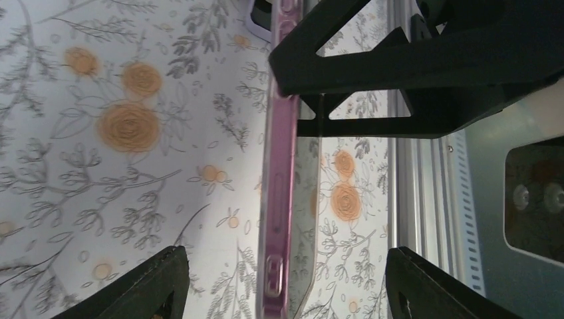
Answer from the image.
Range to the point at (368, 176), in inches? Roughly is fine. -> Close to 13in.
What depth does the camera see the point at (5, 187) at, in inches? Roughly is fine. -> The depth is 6in.
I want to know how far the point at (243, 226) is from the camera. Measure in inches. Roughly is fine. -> 9in from the camera.
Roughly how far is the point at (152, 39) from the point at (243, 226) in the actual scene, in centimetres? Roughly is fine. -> My estimate is 17cm.
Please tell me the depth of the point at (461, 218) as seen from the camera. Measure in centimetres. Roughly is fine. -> The point at (461, 218) sits about 38cm away.
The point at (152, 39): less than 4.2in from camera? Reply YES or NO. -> NO
